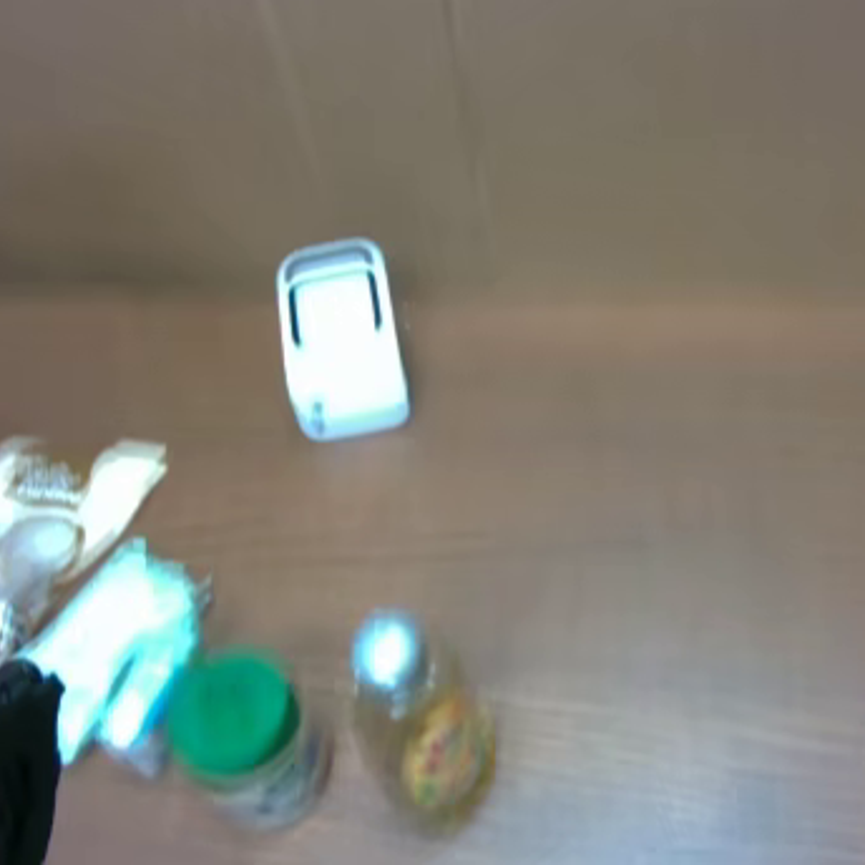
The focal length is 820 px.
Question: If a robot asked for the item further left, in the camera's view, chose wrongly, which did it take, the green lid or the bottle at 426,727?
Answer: the bottle

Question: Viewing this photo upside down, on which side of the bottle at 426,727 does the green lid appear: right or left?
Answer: right

